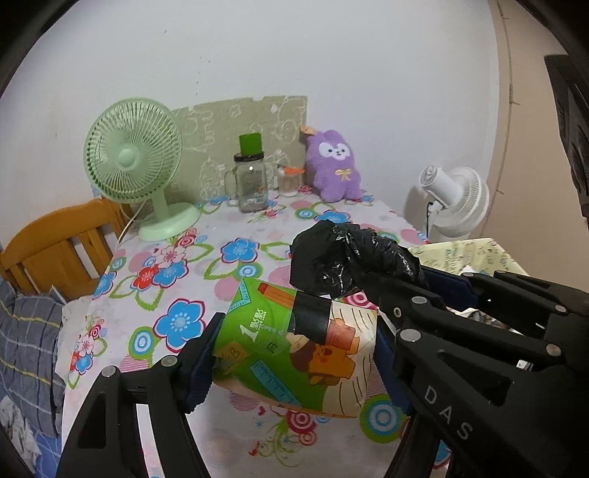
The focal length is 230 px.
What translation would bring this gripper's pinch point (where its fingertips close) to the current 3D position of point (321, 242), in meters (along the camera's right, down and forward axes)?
(0.014, -0.043, 0.001)

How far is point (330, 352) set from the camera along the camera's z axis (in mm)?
92

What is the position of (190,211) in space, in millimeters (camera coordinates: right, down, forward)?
(-271, -116, 524)

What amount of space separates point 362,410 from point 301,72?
73.6cm

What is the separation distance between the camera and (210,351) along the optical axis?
3.39 inches

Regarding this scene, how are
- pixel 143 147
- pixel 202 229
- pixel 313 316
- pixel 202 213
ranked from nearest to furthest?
1. pixel 313 316
2. pixel 143 147
3. pixel 202 229
4. pixel 202 213

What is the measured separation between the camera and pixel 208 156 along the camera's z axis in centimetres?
55.5

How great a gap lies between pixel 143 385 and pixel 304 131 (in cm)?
65.8

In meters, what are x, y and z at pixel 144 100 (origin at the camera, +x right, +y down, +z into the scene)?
(-0.271, -0.279, 0.259)

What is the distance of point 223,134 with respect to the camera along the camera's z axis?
20.95 inches

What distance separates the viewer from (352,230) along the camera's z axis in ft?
0.425

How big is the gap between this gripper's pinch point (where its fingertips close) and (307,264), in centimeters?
3.2

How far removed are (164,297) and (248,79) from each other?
0.562 meters

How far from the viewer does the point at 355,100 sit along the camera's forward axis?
56.4cm

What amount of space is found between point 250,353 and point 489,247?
14.92 inches

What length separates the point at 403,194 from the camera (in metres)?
0.830

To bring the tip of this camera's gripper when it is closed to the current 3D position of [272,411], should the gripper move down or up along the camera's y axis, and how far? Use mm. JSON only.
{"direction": "down", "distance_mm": 125}

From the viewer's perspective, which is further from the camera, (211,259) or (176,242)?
(176,242)

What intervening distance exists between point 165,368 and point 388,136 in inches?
33.14

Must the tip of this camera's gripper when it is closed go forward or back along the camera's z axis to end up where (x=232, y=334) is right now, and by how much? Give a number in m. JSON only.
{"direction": "back", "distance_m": 0.038}

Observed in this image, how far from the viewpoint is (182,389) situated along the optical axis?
0.064 m

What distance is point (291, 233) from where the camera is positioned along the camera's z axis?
461 millimetres

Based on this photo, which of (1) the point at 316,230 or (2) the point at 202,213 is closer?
(1) the point at 316,230

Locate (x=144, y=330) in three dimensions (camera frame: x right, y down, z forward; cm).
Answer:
(-22.4, 10.7, 26.5)

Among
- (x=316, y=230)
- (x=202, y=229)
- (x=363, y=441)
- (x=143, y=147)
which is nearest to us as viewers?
(x=316, y=230)

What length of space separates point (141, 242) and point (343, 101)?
26.93 inches
